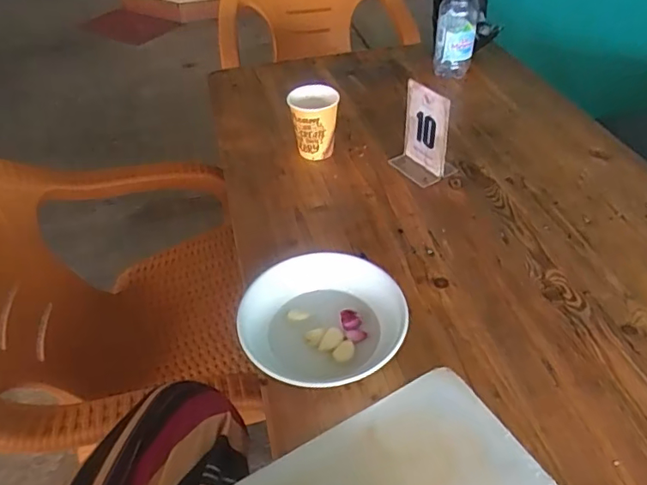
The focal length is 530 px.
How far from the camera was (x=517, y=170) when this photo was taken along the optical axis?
29.44 inches

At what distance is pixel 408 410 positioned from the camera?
46.9cm

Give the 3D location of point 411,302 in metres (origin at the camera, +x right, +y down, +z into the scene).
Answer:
(0.097, 0.066, 0.583)

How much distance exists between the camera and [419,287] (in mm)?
599

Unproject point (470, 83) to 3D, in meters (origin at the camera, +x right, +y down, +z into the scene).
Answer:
(0.261, -0.282, 0.938)

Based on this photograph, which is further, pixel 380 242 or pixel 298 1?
pixel 298 1

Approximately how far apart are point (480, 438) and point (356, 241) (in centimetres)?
29.4

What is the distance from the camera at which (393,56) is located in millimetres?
1037

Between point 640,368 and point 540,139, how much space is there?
1.311 feet

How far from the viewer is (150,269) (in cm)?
111.0

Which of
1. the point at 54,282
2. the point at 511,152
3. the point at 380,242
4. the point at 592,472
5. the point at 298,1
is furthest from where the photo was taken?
the point at 298,1

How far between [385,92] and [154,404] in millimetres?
637

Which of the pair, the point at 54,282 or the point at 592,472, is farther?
the point at 54,282

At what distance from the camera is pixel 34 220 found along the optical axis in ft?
3.148

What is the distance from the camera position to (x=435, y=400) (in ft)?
1.555

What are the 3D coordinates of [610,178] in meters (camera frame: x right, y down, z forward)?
(0.386, -0.086, 0.711)

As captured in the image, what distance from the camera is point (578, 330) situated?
1.764 ft

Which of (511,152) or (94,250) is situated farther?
(94,250)

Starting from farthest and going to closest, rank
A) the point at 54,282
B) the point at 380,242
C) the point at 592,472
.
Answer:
the point at 54,282
the point at 380,242
the point at 592,472

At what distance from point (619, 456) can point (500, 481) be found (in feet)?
0.367

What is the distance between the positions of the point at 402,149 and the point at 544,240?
25.0 centimetres

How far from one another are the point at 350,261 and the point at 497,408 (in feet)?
0.650

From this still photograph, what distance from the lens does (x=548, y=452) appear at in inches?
17.87
